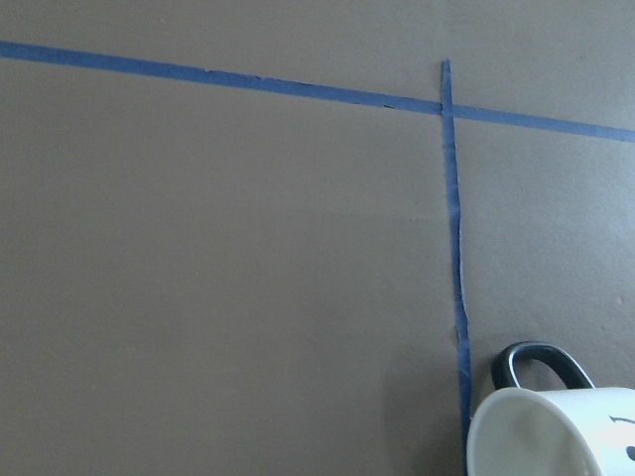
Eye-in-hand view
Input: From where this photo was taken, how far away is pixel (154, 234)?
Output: 254 mm
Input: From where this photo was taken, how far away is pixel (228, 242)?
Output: 265 mm
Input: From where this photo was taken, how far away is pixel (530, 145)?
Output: 346 mm
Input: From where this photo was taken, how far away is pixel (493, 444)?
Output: 273 mm
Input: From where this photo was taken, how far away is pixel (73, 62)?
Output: 260 mm
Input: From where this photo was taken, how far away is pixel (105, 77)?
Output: 264 mm
